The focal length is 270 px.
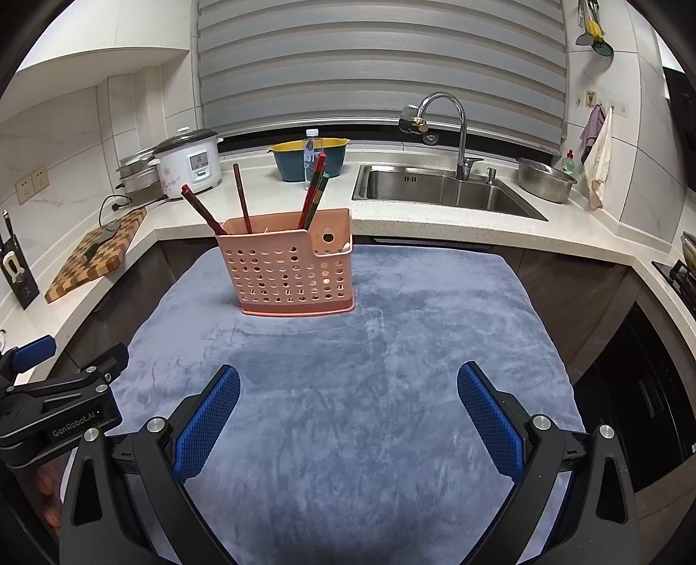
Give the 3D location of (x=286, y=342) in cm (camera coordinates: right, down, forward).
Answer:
(-8.9, 7.0, 36.7)

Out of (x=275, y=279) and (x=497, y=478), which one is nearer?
(x=497, y=478)

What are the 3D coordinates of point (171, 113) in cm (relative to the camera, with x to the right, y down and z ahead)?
(-85.5, -86.0, 86.3)

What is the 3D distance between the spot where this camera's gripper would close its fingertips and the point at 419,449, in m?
0.18

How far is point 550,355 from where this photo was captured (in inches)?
12.34

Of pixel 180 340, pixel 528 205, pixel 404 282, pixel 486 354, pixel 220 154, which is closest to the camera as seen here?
pixel 486 354

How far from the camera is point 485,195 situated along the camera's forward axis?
3.002 feet

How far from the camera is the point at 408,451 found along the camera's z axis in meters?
0.24

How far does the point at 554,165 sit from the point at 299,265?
1.35 meters

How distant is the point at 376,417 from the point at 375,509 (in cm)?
10.4

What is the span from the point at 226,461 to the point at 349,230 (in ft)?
1.10

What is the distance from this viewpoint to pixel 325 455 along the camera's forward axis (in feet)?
0.79

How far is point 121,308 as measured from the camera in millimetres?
512

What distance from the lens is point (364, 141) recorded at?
1036 mm

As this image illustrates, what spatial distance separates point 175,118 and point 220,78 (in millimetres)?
300

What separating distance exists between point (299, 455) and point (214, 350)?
20.3 centimetres

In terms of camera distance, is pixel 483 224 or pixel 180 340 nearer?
pixel 180 340

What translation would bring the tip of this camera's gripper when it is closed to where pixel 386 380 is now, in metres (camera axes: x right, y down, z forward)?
(0.043, 0.069, 0.179)

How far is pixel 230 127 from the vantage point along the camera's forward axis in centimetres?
97.2

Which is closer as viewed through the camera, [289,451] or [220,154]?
[289,451]

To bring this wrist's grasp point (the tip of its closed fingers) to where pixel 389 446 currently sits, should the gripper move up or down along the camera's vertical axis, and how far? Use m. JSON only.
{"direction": "down", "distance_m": 0.124}

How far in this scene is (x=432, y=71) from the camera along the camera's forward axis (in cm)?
77.1

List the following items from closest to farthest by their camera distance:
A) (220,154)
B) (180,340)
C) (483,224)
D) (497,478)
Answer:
(497,478)
(180,340)
(483,224)
(220,154)

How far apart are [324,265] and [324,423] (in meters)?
0.20

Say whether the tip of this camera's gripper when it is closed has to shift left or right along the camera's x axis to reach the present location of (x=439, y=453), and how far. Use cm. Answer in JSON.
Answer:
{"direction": "right", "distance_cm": 9.2}

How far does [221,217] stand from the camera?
62.0 cm

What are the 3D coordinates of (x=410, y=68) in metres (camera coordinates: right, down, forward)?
(0.241, -0.887, 0.776)
